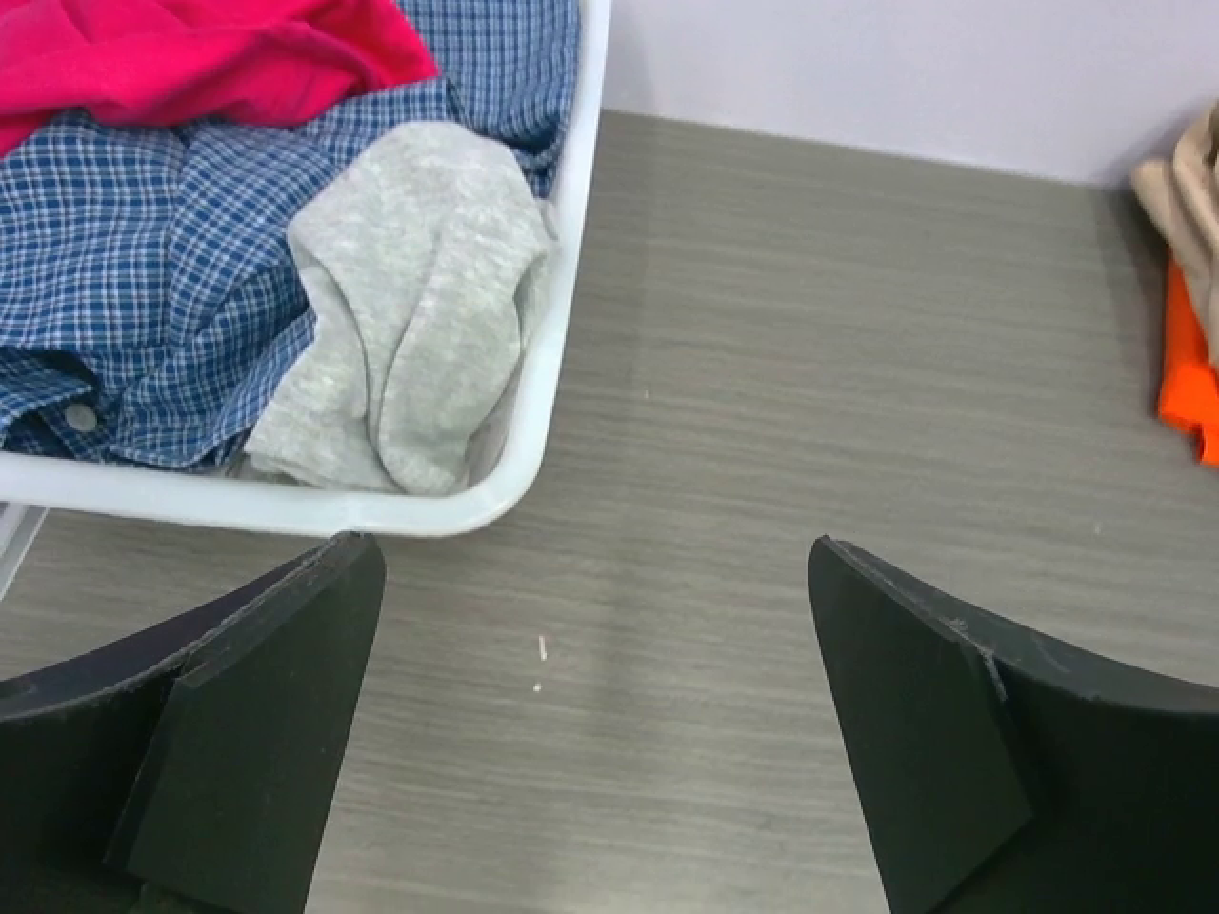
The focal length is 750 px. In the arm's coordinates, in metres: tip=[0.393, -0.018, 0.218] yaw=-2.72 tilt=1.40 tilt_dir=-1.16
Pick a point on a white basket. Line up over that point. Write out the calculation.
White basket: at (505, 465)
Spot straight below the gripper: (567, 732)
Error right in the image ≈ -0.027 m
Error up in the image ≈ 0.072 m
Image right, in the arm's axes = (cos(yaw), sin(yaw)) = (cos(-2.72), sin(-2.72)) = (-0.912, -0.409)
Image up, in the arm's axes = (-sin(yaw), cos(yaw)) = (0.409, -0.912)
Move = error right × image right + error up × image up = -0.027 × (-0.912, -0.409) + 0.072 × (0.409, -0.912) = (0.054, -0.055) m
Goal = tip + move = (0.393, -0.018) + (0.054, -0.055) = (0.447, -0.073) m
Distance to move = √(0.054² + (-0.055)²) = 0.077 m
Lined up before moving (within 0.02 m)? 0.077 ≥ 0.02, so no
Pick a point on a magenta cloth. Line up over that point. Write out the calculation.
Magenta cloth: at (134, 61)
Spot straight below the gripper: (567, 732)
Error right in the image ≈ -0.164 m
Error up in the image ≈ 0.195 m
Image right, in the arm's axes = (cos(yaw), sin(yaw)) = (cos(-2.72), sin(-2.72)) = (-0.912, -0.409)
Image up, in the arm's axes = (-sin(yaw), cos(yaw)) = (0.409, -0.912)
Move = error right × image right + error up × image up = -0.164 × (-0.912, -0.409) + 0.195 × (0.409, -0.912) = (0.229, -0.111) m
Goal = tip + move = (0.393, -0.018) + (0.229, -0.111) = (0.622, -0.129) m
Distance to move = √(0.229² + (-0.111)²) = 0.254 m
Lined up before moving (within 0.02 m)? 0.254 ≥ 0.02, so no
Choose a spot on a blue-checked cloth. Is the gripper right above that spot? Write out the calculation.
Blue-checked cloth: at (155, 305)
Spot straight below the gripper: (567, 732)
Error right in the image ≈ -0.157 m
Error up in the image ≈ 0.126 m
Image right, in the arm's axes = (cos(yaw), sin(yaw)) = (cos(-2.72), sin(-2.72)) = (-0.912, -0.409)
Image up, in the arm's axes = (-sin(yaw), cos(yaw)) = (0.409, -0.912)
Move = error right × image right + error up × image up = -0.157 × (-0.912, -0.409) + 0.126 × (0.409, -0.912) = (0.195, -0.051) m
Goal = tip + move = (0.393, -0.018) + (0.195, -0.051) = (0.588, -0.069) m
Distance to move = √(0.195² + (-0.051)²) = 0.202 m
Lined up (within 0.02 m)? 0.202 ≥ 0.02, so no
